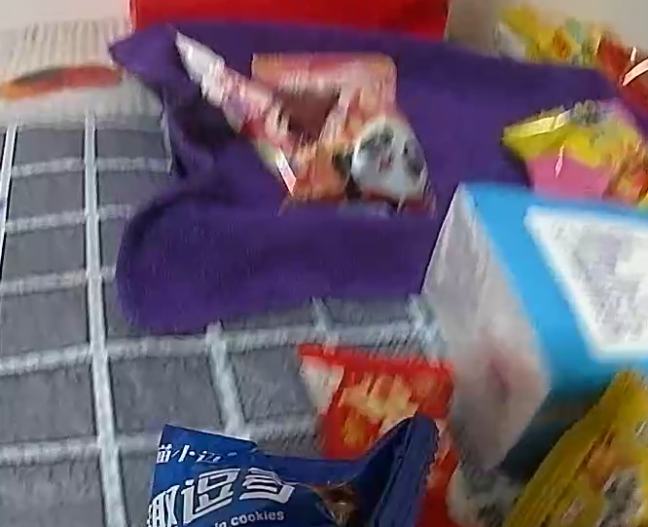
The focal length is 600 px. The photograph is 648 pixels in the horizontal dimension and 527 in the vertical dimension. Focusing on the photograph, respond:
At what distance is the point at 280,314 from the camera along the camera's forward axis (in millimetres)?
227

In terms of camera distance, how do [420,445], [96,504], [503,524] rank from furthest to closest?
[503,524]
[96,504]
[420,445]

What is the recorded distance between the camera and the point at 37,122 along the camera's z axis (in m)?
0.301

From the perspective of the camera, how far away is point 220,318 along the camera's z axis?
0.714ft

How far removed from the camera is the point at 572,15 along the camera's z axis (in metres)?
0.578

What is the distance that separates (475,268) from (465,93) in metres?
0.235

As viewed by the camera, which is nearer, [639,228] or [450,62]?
[639,228]

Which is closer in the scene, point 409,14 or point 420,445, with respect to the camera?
point 420,445

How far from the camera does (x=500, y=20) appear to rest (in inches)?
20.44

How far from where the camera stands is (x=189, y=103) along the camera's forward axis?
0.838ft

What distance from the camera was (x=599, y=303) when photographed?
184mm

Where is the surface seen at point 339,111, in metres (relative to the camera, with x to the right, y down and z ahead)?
(0.007, -0.063, 0.241)

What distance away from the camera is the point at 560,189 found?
0.304 metres

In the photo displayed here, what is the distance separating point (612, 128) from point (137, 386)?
282mm

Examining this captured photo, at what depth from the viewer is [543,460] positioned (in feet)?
0.616

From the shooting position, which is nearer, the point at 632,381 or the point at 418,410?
the point at 632,381

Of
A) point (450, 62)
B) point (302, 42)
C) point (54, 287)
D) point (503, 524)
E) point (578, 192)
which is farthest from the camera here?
point (450, 62)

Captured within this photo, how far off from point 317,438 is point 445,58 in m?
0.302

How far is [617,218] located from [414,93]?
19.5cm

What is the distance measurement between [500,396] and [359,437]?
5.1cm

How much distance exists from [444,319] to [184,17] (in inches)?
10.50

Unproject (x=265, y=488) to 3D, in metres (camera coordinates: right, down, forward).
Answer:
(-0.010, 0.041, 0.103)

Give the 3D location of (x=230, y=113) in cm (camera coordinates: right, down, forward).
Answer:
(-4.4, -7.5, 28.7)
